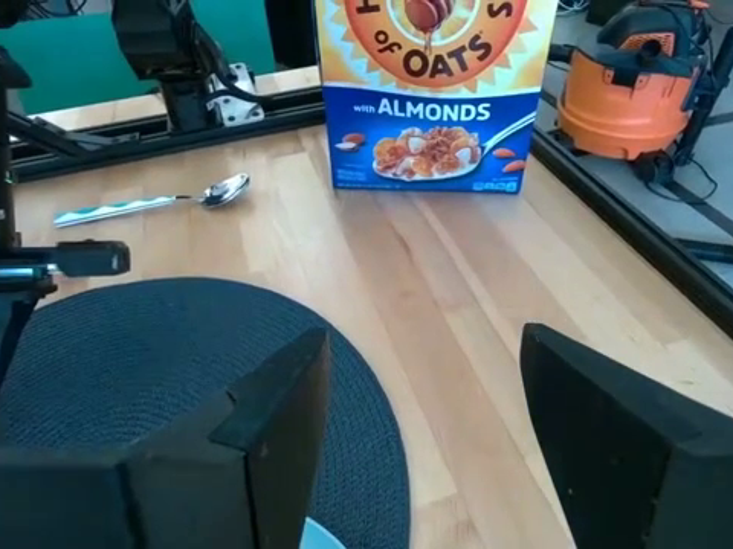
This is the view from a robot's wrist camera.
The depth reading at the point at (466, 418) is 33.4 cm.
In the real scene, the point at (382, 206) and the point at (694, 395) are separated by 30.9 cm, point to point.
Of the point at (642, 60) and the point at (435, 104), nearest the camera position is the point at (435, 104).
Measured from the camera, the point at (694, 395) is 33.7 cm away.
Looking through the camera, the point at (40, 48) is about 149.7 cm away.
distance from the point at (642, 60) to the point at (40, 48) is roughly 196.3 cm
